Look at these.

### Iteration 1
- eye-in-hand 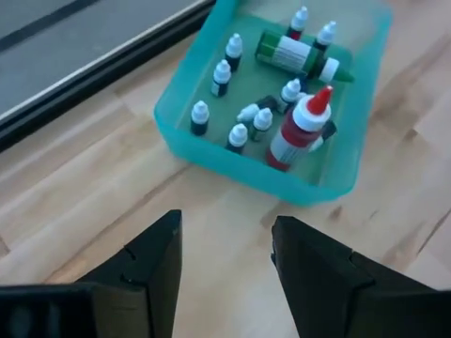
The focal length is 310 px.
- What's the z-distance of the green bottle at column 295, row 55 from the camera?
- From the look of it, the green bottle at column 295, row 55 is 14.1 inches from the camera.
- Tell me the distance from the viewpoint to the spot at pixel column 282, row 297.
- The spot at pixel column 282, row 297 appears at a camera distance of 11.2 inches.
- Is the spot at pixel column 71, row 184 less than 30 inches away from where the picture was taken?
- yes

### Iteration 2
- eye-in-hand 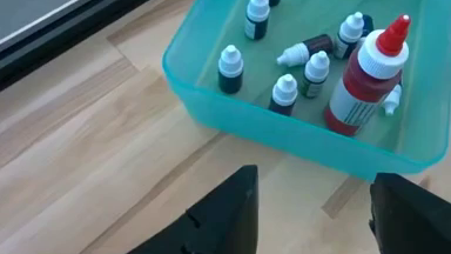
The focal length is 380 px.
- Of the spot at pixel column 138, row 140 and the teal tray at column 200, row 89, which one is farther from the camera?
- Between the teal tray at column 200, row 89 and the spot at pixel column 138, row 140, the greater distance from the camera belongs to the spot at pixel column 138, row 140.

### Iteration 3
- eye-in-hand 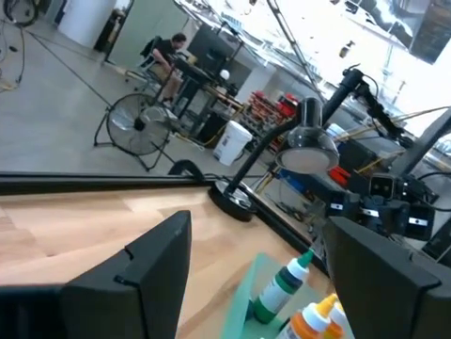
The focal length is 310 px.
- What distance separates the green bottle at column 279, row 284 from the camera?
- The distance from the camera to the green bottle at column 279, row 284 is 15.0 inches.
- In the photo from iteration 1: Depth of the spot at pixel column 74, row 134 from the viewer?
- Looking through the camera, the spot at pixel column 74, row 134 is about 12.6 inches away.

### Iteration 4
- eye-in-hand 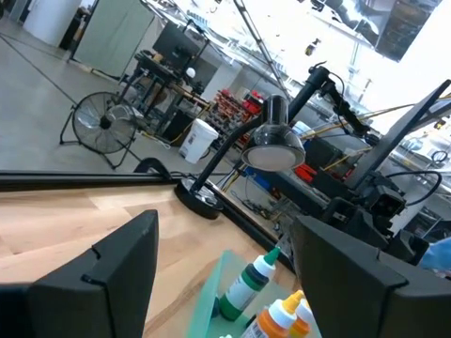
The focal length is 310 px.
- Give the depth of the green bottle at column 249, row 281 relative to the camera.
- Relative to the camera, the green bottle at column 249, row 281 sits at a depth of 15.2 inches.
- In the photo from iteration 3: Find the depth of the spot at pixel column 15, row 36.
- Along the camera's viewing axis, the spot at pixel column 15, row 36 is 126.8 inches out.
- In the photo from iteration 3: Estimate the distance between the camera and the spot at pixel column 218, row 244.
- Looking through the camera, the spot at pixel column 218, row 244 is about 17.3 inches away.
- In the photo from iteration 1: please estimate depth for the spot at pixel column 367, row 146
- The photo places the spot at pixel column 367, row 146 at a depth of 14.2 inches.
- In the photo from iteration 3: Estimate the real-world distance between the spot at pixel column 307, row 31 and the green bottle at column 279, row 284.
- The estimated distance from the green bottle at column 279, row 284 to the spot at pixel column 307, row 31 is 161.6 inches.
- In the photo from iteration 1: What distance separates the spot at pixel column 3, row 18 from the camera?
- From the look of it, the spot at pixel column 3, row 18 is 55.6 inches from the camera.
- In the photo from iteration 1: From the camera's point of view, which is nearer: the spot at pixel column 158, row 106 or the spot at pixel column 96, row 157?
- Between the spot at pixel column 96, row 157 and the spot at pixel column 158, row 106, the nearer to the camera turns out to be the spot at pixel column 158, row 106.
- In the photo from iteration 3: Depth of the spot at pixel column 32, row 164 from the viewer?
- In camera coordinates, the spot at pixel column 32, row 164 has a depth of 68.6 inches.
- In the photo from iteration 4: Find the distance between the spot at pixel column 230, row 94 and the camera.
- The camera depth at the spot at pixel column 230, row 94 is 167.7 inches.
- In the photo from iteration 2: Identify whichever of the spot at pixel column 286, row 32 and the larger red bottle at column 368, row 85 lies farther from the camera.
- Comparing how far the spot at pixel column 286, row 32 and the larger red bottle at column 368, row 85 are from the camera, the farther is the spot at pixel column 286, row 32.
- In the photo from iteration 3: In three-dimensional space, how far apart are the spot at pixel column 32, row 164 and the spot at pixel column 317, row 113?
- The straight-line distance between the spot at pixel column 32, row 164 and the spot at pixel column 317, row 113 is 66.6 inches.
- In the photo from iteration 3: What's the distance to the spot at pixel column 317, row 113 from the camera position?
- From the look of it, the spot at pixel column 317, row 113 is 26.1 inches from the camera.
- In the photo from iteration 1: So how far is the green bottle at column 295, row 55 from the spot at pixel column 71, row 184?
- Going straight from the green bottle at column 295, row 55 to the spot at pixel column 71, row 184 covers 11.2 inches.
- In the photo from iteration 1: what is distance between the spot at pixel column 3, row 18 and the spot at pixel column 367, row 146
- A string stretched from the spot at pixel column 3, row 18 to the spot at pixel column 367, row 146 would measure 70.4 inches.
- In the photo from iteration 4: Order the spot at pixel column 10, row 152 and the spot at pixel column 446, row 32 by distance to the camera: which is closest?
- Comparing the spot at pixel column 10, row 152 and the spot at pixel column 446, row 32, the smaller distance from the camera belongs to the spot at pixel column 10, row 152.
